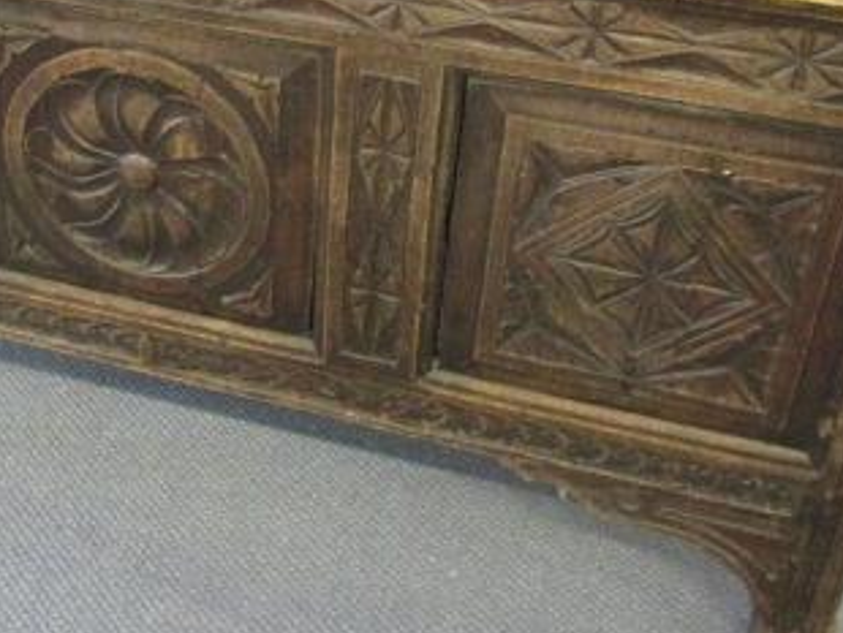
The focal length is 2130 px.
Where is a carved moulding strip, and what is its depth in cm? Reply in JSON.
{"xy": [210, 365], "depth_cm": 195.5}
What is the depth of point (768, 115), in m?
1.632
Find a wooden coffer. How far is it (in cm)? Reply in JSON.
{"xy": [305, 66], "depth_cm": 175.1}
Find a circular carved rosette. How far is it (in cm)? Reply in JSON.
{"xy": [137, 167], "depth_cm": 186.3}
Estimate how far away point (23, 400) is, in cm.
217.7
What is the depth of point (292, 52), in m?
1.748
